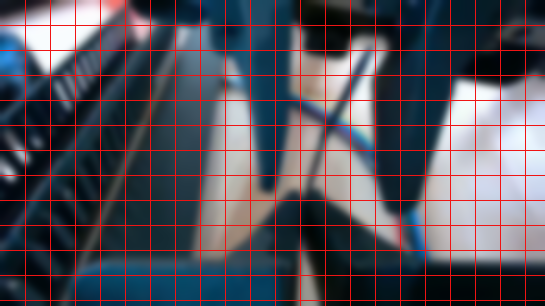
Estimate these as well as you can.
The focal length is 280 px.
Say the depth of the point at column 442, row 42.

~2.9 inches

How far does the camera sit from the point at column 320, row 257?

~3.1 inches

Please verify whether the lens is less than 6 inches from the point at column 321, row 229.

yes

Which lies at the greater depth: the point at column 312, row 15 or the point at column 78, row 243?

the point at column 78, row 243

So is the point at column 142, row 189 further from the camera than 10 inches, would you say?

no

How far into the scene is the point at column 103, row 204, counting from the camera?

~6.4 inches

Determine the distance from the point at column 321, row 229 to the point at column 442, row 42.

~2.4 inches

